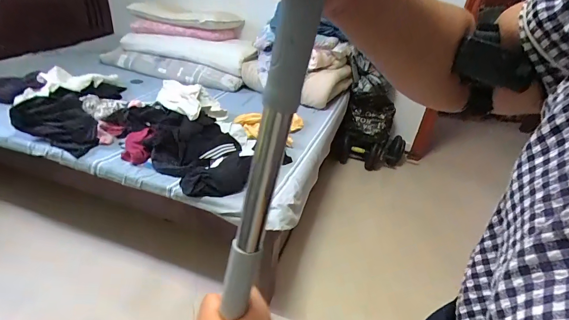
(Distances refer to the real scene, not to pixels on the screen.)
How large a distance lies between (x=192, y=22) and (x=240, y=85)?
43.6 centimetres

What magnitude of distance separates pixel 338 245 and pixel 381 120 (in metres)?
0.874

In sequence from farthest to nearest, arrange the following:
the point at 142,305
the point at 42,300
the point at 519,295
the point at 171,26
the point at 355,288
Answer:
the point at 355,288
the point at 171,26
the point at 42,300
the point at 142,305
the point at 519,295

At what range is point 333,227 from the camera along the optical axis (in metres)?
2.082

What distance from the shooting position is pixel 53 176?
1308mm

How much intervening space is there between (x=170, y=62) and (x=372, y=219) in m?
1.669

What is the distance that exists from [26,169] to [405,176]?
2183 mm

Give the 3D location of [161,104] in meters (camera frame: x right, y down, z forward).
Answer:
(-0.496, -0.226, 1.262)

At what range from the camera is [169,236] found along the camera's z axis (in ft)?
4.360

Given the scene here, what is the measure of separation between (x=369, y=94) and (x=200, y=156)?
1144mm

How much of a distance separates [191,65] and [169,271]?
3.640ft

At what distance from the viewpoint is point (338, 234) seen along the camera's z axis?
6.914ft

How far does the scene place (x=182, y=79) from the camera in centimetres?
178.6

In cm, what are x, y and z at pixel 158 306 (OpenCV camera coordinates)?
(-50.3, 58.5, 124.8)

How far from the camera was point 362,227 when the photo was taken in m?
2.183

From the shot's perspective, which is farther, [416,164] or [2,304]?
[416,164]

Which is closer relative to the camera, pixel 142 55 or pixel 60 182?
pixel 60 182

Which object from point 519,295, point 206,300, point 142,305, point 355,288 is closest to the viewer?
point 519,295

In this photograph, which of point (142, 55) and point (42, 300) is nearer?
point (42, 300)

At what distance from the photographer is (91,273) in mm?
1368

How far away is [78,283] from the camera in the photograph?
4.534 ft

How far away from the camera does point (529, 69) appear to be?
28.2cm

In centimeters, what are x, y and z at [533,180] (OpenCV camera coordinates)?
(18.6, 1.5, 23.2)
